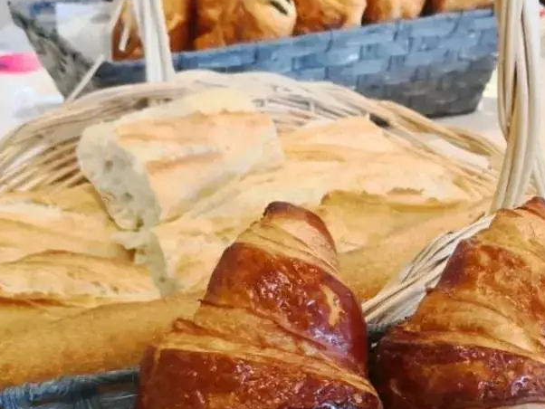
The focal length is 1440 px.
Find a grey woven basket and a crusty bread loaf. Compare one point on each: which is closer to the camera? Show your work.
Grey woven basket: at (339, 55), depth ≈ 97.0 cm
Crusty bread loaf: at (7, 304), depth ≈ 70.4 cm
Compare the depths: 70.4 < 97.0
Closer: crusty bread loaf
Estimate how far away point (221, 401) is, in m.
0.588
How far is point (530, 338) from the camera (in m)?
0.611
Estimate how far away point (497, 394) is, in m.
0.603
